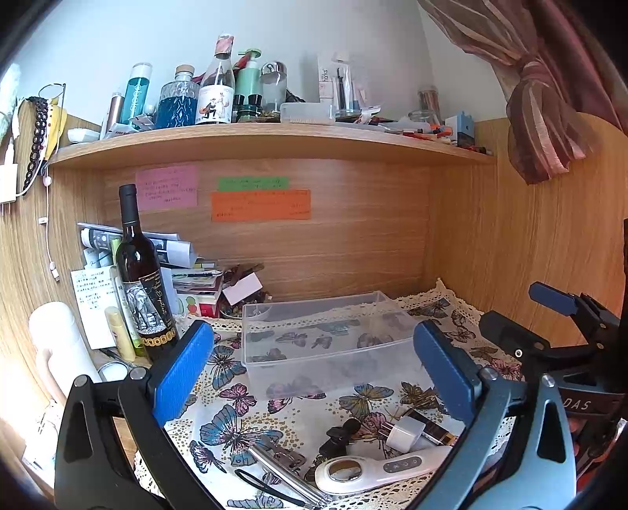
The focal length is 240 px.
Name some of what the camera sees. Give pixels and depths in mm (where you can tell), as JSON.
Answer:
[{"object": "crowded shelf", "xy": [275, 141]}, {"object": "white cylinder", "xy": [59, 337]}, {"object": "black clip microphone", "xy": [342, 434], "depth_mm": 204}, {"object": "white charger cube", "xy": [404, 434], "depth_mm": 185}, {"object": "butterfly cloth", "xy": [243, 396], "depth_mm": 273}, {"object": "clear plastic box", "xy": [314, 345]}]

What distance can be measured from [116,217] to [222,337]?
351mm

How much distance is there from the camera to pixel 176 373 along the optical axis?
0.070m

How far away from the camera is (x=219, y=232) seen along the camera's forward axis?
46.8 cm

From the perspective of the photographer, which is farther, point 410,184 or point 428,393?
point 410,184

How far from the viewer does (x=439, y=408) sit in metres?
0.242

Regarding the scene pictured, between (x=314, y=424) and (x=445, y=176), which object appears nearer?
(x=314, y=424)

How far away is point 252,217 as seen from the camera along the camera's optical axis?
47.8cm

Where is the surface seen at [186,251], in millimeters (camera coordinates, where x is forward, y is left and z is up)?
(346, 203, 3)

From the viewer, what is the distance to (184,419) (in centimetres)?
21.2

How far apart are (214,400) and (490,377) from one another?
1.049 ft

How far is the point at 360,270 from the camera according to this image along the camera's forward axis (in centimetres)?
57.1

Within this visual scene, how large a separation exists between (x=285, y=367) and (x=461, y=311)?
41.7cm

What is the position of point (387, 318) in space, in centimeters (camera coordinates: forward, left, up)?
(42.3, -13.7, -12.1)

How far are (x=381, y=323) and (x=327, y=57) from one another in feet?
1.857

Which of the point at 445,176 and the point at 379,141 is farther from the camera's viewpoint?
the point at 445,176

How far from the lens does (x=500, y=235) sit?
36.1 centimetres

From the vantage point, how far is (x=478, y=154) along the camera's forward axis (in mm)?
326
